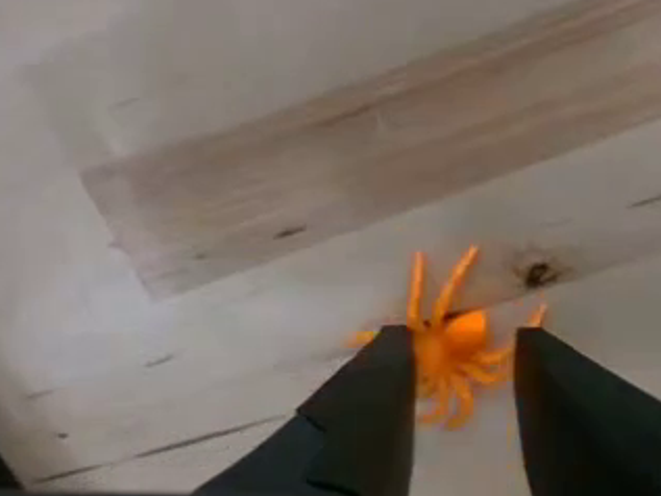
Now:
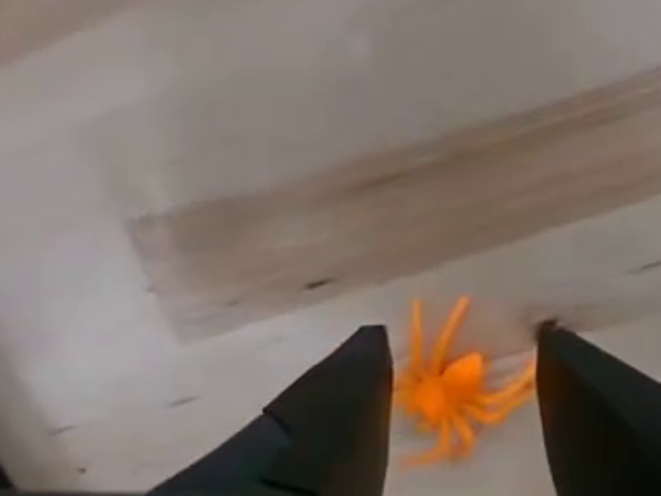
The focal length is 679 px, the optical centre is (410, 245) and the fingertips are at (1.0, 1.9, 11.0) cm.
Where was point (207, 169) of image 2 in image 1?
[164, 111]
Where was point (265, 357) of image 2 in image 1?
[242, 311]
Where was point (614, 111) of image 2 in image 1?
[596, 26]
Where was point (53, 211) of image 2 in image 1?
[7, 165]
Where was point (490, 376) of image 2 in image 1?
[491, 331]
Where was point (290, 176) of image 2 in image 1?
[253, 113]
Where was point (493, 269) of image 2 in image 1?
[476, 209]
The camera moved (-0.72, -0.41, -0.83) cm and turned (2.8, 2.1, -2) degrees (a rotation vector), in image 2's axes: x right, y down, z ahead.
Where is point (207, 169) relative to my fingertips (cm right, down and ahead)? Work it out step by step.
Match in image 1: (164, 111)
Lens distortion: small
Corrected for the turn = (164, 111) rotated by (-2.8, -2.1, 2) degrees = (142, 135)
Disparity in x = 142 − 207 = -65 px
Pixels from centre = 142 − 410 = -268 px
Depth = (focal length × move right − pixels from centre × move ahead) / disparity = (679 × (-0.72) − (-268) × (-0.83)) / (-65) = (-488.88 − 222.44) / (-65) = -711.32 / (-65) = 10.9 cm
Right of the camera = (x − centre x) × depth / focal length = (207 − 410) × 10.9 / 679 = -3.3 cm
Down from the camera = (y − centre y) × depth / focal length = (169 − 245) × 10.9 / 679 = -1.2 cm
From the fingertips = (right, down, depth) − fingertips = (-3.3, -1.2, 10.9) − (1.0, 1.9, 11.0) = (-4.3, -3.1, -0.1) cm
Would the fingertips close on that exact spot? no
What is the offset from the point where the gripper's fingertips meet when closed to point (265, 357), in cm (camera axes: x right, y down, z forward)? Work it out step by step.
Match in image 1: (242, 311)
Lens distortion: small
Corrected for the turn = (242, 311) rotated by (-2.8, -2.1, 2) degrees = (211, 339)
Disparity in x = 211 − 265 = -54 px
Pixels from centre = 211 − 410 = -199 px
Depth = (focal length × move right − pixels from centre × move ahead) / disparity = (679 × (-0.72) − (-199) × (-0.83)) / (-54) = (-488.88 − 165.17) / (-54) = -654.05 / (-54) = 12.1 cm
Right of the camera = (x − centre x) × depth / focal length = (265 − 410) × 12.1 / 679 = -2.6 cm
Down from the camera = (y − centre y) × depth / focal length = (357 − 245) × 12.1 / 679 = 2.0 cm
From the fingertips = (right, down, depth) − fingertips = (-2.6, 2.0, 12.1) − (1.0, 1.9, 11.0) = (-3.6, 0.1, 1.1) cm
Would the fingertips close on that exact spot? maybe
